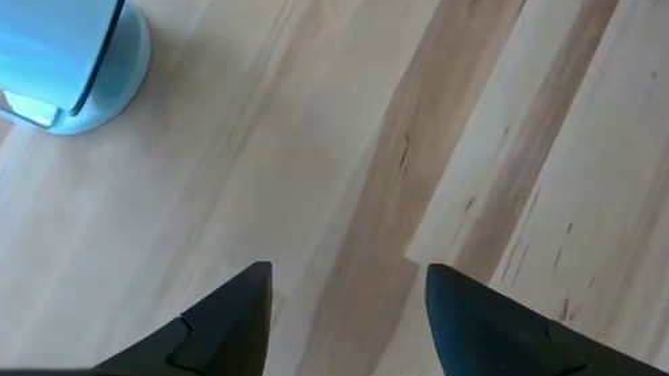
Please determine how far apart the spot at pixel [538, 0] and the spot at pixel [407, 158] are.
A) 68 mm
B) 116 mm
C) 197 mm
D) 335 mm
B) 116 mm
What depth would a depth sensor at the camera report for the spot at pixel [289, 280]?
A) 165 mm
B) 116 mm
C) 81 mm
D) 237 mm
D) 237 mm
please estimate depth for the spot at pixel [29, 83]
A) 46 mm
B) 425 mm
C) 202 mm
D) 96 mm
C) 202 mm
depth from camera for the spot at pixel [137, 248]
A) 456 mm
B) 819 mm
C) 1471 mm
D) 254 mm
D) 254 mm
What's the distance between the spot at pixel [137, 248] and the spot at pixel [289, 280]?
A) 185 mm
B) 96 mm
B) 96 mm
